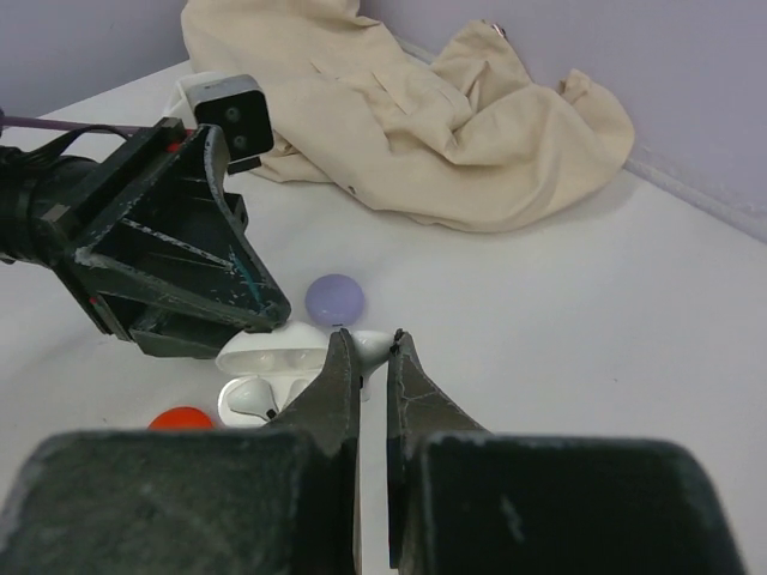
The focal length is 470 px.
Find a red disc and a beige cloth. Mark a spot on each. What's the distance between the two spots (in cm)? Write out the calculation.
Red disc: pixel (180, 418), depth: about 32.2 cm
Beige cloth: pixel (461, 144), depth: about 46.3 cm
Offset in the image plane: about 31.9 cm
Depth offset = 46.3 - 32.2 = 14.1 cm
Distance = sqrt(offset in the image plane^2 + depth offset^2) = sqrt(31.9^2 + 14.1^2) = 34.9 cm
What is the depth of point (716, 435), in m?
0.343
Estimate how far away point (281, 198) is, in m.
0.477
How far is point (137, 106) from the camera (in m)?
0.567
